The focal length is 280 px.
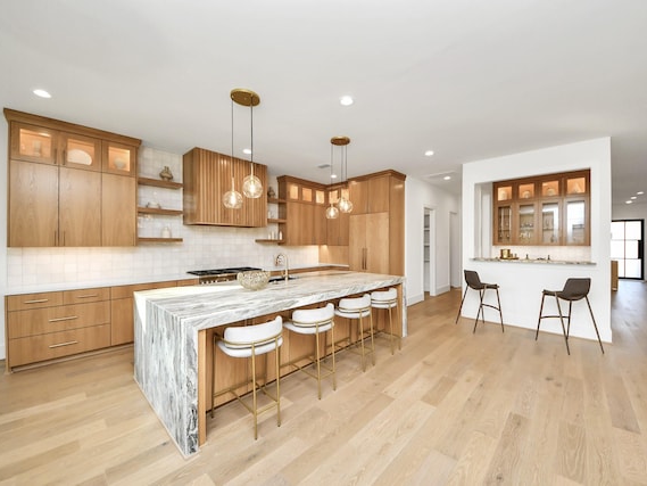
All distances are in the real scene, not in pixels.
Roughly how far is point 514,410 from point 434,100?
9.01 ft

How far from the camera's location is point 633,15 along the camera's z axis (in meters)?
1.56

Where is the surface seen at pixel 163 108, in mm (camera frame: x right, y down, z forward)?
(-1603, -1353, 2904)

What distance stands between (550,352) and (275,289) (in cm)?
330

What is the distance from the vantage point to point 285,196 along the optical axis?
5.62m

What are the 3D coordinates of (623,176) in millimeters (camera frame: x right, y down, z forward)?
(6093, -1333, 5268)

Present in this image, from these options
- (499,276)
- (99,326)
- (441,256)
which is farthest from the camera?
(441,256)

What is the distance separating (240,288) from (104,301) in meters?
1.83

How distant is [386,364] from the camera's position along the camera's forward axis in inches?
115

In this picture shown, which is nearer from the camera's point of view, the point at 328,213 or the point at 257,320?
the point at 257,320

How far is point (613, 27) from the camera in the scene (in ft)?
5.42

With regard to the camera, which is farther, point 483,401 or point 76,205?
point 76,205

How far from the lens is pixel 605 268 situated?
338 centimetres

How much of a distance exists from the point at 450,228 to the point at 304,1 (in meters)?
6.93

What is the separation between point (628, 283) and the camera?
785 cm

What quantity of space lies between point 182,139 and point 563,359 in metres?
5.31

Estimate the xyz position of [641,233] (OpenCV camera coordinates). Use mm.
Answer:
(10299, -289, 8361)

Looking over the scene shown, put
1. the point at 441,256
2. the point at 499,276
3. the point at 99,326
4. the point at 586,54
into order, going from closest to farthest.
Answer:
the point at 586,54, the point at 99,326, the point at 499,276, the point at 441,256

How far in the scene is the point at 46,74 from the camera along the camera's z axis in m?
2.38

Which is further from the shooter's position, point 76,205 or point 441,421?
point 76,205

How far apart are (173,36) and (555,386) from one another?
411cm

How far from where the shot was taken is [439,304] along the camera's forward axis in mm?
5565

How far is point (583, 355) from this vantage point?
9.89 ft
